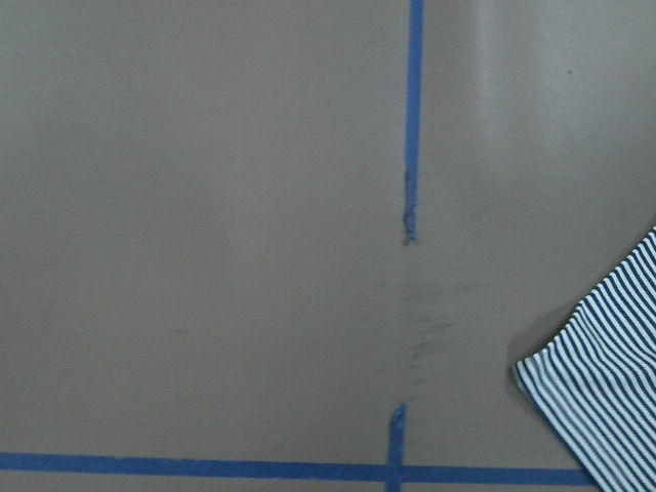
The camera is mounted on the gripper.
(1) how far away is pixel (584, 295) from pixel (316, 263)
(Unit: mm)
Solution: 189 mm
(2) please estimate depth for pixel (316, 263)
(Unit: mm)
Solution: 318 mm
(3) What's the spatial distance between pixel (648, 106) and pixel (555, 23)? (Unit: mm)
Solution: 95 mm
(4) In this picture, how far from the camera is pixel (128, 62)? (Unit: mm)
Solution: 328 mm
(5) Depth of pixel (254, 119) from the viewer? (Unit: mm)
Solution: 330 mm
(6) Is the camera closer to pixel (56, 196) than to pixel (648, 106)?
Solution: Yep
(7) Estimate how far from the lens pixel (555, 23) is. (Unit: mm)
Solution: 364 mm
